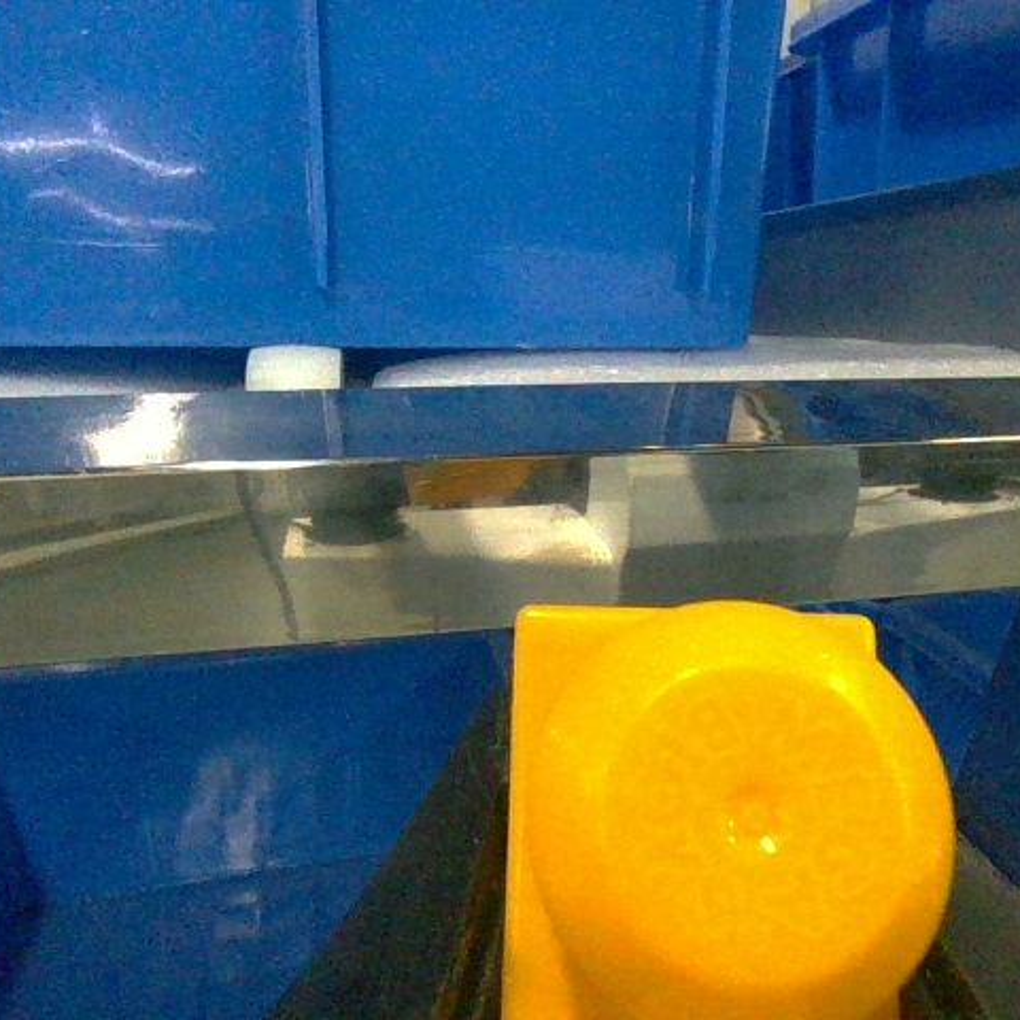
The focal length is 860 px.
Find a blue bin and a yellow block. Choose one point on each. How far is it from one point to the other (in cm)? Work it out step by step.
Blue bin: at (940, 90), depth ≈ 42.2 cm
Yellow block: at (732, 840), depth ≈ 5.9 cm
Offset in the image plane ≈ 29.4 cm
Depth offset = 42.2 − 5.9 = 36.3 cm
Straight-line distance = √(offset in the image plane² + depth offset²) = √(29.4² + 36.3²) = 46.7 cm
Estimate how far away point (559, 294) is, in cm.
22.8
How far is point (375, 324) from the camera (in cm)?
21.9
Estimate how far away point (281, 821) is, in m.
0.59
